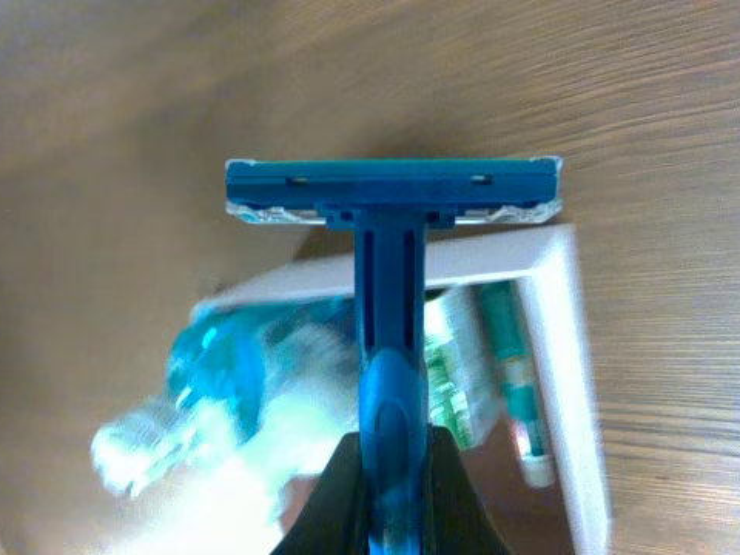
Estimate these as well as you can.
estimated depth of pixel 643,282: 0.254 metres
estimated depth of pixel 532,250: 0.223 metres
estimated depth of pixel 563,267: 0.246 metres
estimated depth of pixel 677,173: 0.233 metres
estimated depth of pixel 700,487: 0.271 metres
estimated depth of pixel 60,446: 0.608 metres
